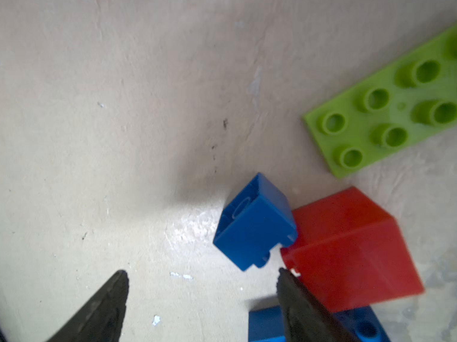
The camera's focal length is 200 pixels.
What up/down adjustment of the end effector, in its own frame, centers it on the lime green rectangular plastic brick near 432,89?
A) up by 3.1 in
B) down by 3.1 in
A
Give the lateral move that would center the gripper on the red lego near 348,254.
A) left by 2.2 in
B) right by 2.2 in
B
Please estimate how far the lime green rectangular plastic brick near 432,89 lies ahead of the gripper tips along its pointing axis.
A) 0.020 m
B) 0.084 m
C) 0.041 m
A
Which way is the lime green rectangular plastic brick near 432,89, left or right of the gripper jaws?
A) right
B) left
A
